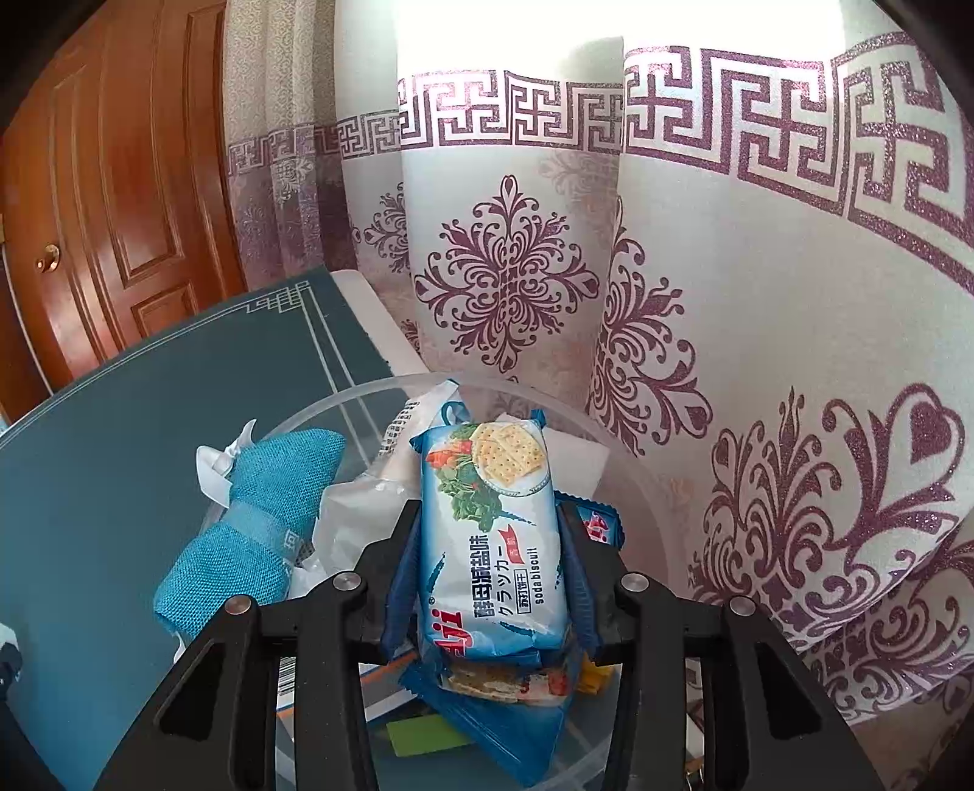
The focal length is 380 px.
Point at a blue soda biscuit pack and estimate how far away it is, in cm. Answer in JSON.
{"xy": [492, 591], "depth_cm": 9.0}
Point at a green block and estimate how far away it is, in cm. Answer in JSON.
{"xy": [424, 729], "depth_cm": 9.3}
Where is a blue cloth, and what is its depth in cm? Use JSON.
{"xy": [279, 479], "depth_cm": 12.8}
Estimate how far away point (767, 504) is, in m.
0.083
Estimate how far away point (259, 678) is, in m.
0.050
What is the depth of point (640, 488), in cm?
16.8
